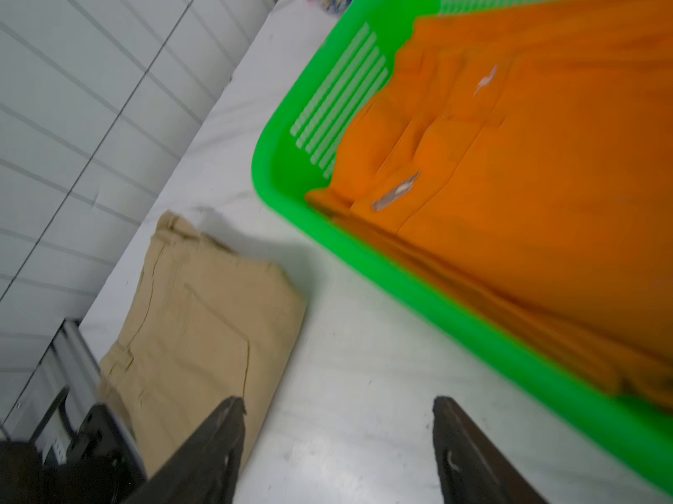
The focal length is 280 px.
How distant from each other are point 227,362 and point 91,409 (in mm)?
249

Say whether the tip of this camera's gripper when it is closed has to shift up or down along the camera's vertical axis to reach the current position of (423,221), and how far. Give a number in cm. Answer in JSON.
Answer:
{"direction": "up", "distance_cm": 7.4}

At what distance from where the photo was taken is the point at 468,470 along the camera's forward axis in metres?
0.073

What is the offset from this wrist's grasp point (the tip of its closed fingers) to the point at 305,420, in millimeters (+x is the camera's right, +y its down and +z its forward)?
(-30, 92, 161)

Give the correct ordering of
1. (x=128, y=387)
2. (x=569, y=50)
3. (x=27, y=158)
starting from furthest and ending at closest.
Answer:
(x=27, y=158)
(x=128, y=387)
(x=569, y=50)

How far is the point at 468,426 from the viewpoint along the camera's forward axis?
81mm

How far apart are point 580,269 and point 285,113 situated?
0.846 ft

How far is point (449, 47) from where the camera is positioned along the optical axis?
26.9cm

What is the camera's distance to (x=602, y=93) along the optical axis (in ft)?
0.646

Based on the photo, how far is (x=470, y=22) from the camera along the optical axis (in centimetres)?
25.6

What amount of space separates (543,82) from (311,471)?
0.349 m

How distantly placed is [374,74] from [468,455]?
31.8cm

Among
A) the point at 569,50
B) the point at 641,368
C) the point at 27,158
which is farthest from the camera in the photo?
the point at 27,158

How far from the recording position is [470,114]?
0.240 meters

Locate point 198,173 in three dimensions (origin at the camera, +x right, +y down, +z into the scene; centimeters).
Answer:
(-23.3, -12.4, 48.3)

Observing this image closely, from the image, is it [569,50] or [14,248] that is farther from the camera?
[14,248]

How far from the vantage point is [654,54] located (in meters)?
0.185

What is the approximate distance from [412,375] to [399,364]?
13mm

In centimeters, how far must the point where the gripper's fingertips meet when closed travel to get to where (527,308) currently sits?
15.5

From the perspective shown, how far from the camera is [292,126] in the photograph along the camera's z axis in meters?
0.267

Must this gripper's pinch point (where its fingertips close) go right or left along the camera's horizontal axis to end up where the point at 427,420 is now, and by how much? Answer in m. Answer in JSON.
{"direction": "right", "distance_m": 0.068}

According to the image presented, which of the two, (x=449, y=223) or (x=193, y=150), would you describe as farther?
(x=193, y=150)

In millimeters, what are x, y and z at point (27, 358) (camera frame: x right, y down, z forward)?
(-510, 165, 476)

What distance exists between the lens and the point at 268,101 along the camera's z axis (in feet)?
1.533

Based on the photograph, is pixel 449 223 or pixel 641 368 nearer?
pixel 641 368

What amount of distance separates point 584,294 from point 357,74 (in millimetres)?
262

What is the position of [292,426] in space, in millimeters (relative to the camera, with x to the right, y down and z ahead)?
(-40, 149, 259)
